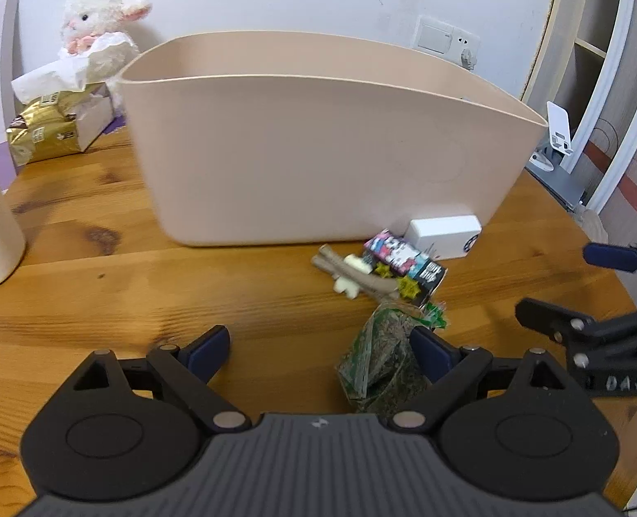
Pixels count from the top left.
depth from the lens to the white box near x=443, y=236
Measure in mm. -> 198
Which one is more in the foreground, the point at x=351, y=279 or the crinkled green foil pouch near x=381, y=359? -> crinkled green foil pouch near x=381, y=359
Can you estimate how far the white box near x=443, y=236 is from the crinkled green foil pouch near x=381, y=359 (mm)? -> 108
